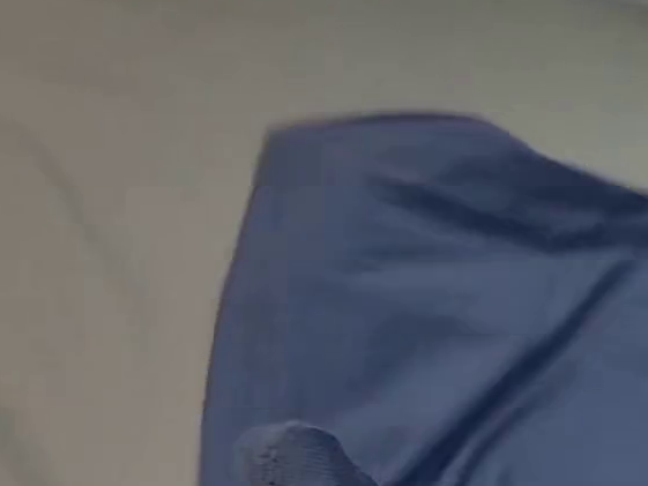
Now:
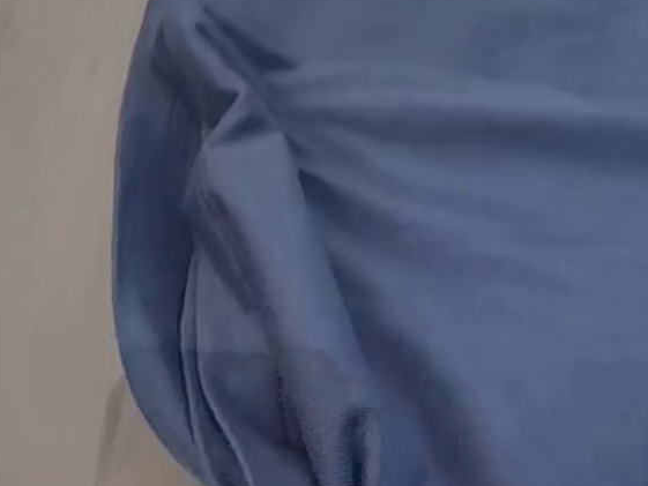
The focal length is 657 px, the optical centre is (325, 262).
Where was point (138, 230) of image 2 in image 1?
[232, 388]
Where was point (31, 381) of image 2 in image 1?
[161, 468]
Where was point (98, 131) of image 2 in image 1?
[201, 330]
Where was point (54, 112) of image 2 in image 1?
[172, 314]
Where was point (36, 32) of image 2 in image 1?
[155, 261]
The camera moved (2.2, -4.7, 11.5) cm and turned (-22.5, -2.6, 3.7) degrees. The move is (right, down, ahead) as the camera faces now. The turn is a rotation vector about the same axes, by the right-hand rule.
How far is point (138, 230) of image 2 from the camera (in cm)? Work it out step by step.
In image 1: (232, 388)
Lens distortion: small
Corrected for the turn = (232, 388) rotated by (22.5, 2.6, -3.7) degrees = (262, 132)
Shift in x = 262 - 138 = 124 px
Pixels from centre = 262 - 325 = -63 px
Depth = (focal length * move right - pixels from centre * move ahead) / shift = (657 * 2.2 - (-63) * 11.5) / 124 = (1445.4 - (-724.5)) / 124 = 2169.9 / 124 = 17.5 cm
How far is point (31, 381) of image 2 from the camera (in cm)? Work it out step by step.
In image 1: (161, 468)
Lens distortion: too large to triangulate
Depth by eye ≈ 15.5 cm
